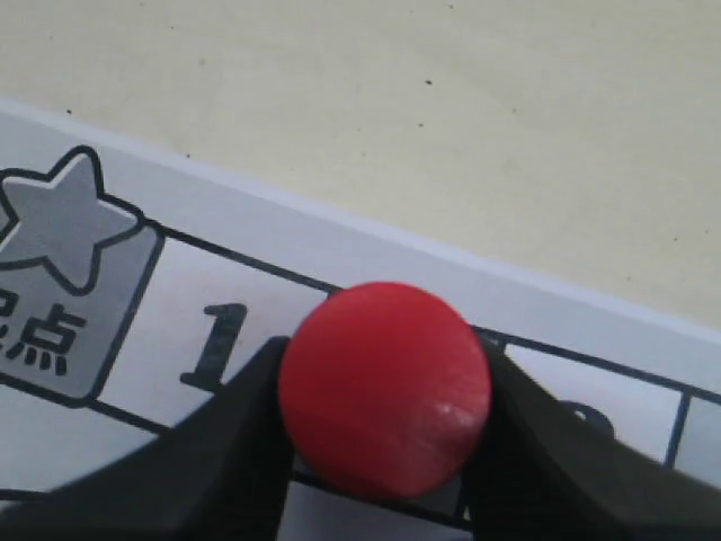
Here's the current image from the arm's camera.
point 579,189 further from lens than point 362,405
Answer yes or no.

yes

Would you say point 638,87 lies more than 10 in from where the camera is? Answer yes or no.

no

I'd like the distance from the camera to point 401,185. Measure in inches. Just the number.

6.0

